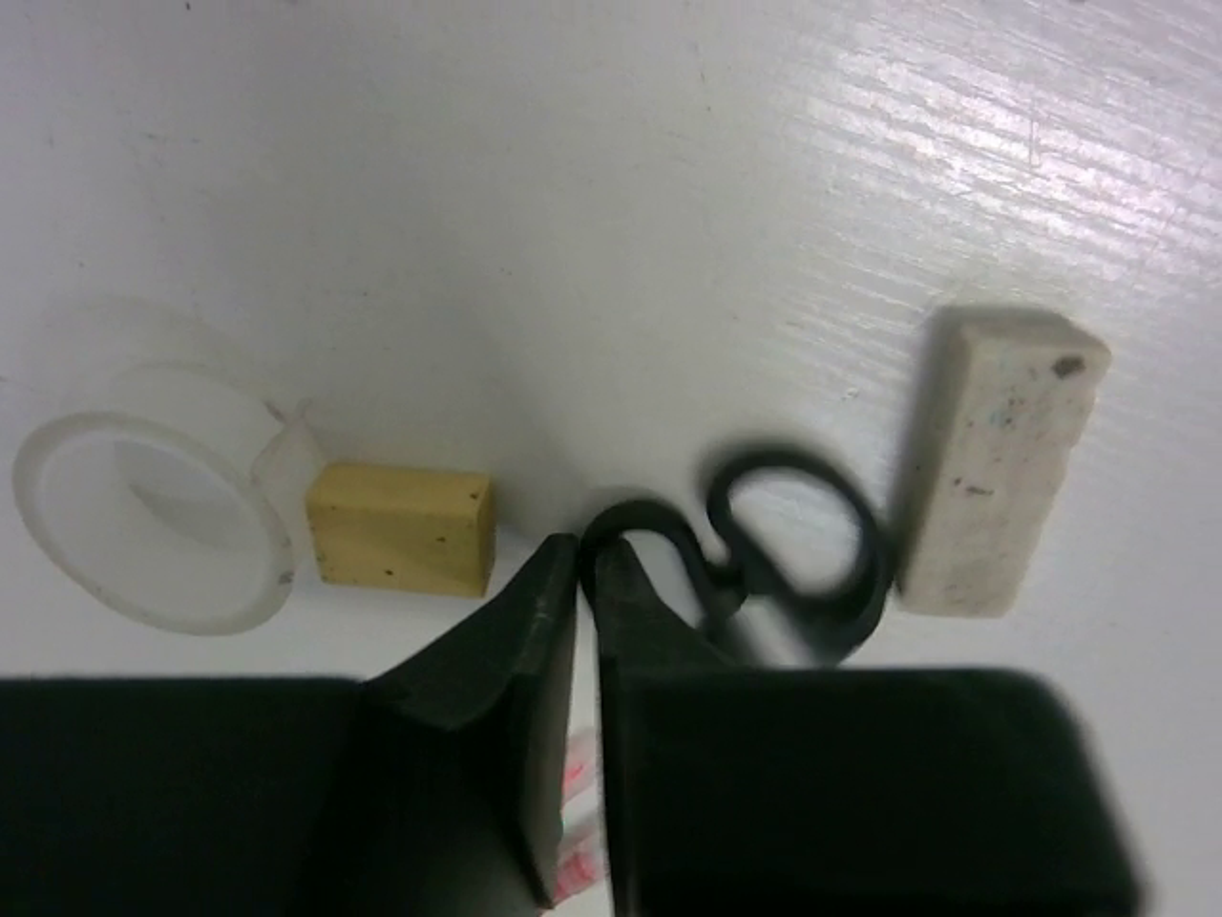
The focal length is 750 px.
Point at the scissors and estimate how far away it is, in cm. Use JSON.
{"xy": [833, 619], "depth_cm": 14.7}
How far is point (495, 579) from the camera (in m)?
0.154
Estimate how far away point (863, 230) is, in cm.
11.2
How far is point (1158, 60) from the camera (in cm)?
9.8
